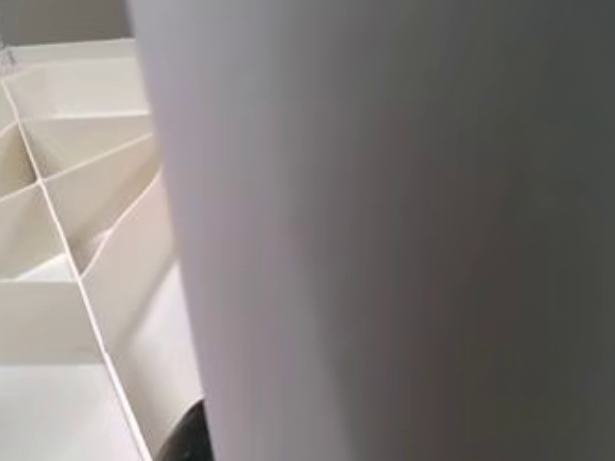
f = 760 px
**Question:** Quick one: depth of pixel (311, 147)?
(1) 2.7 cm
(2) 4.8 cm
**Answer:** (2) 4.8 cm

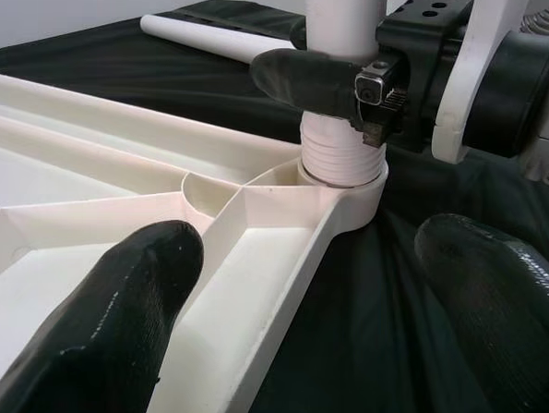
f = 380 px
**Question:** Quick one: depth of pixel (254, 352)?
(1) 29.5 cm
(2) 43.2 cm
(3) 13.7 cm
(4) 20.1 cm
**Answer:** (3) 13.7 cm

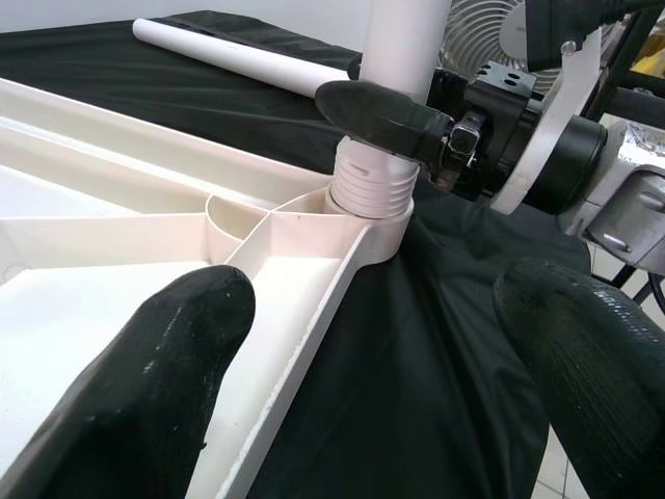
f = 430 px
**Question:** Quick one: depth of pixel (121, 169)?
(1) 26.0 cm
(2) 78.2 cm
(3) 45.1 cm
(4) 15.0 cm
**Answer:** (1) 26.0 cm

